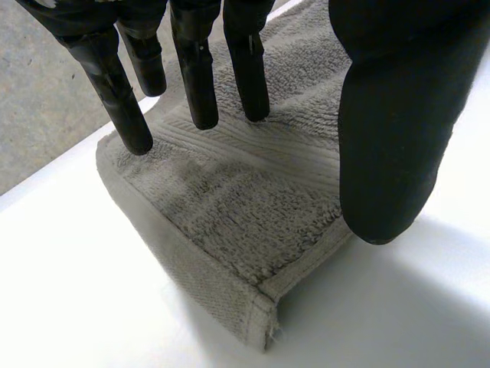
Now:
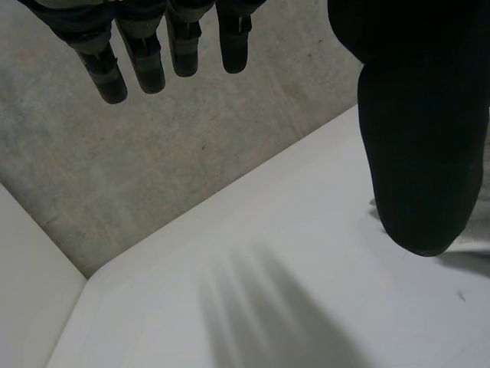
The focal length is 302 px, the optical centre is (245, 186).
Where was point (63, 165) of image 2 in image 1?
out of view
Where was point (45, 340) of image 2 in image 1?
out of view
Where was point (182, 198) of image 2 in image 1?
[56, 137]
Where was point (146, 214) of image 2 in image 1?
[11, 158]
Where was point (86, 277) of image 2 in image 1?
out of view
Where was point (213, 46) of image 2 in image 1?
out of view
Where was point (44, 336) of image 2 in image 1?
out of view
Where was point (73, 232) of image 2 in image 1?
out of view
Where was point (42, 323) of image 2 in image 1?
out of view
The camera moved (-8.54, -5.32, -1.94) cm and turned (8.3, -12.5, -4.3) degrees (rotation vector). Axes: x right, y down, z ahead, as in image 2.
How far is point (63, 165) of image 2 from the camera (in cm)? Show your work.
Match in image 1: out of view, so can't triangulate
Estimated depth ≈ 58.6 cm
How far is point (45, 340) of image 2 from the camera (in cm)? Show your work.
Match in image 1: out of view, so can't triangulate
Estimated depth ≈ 42.6 cm
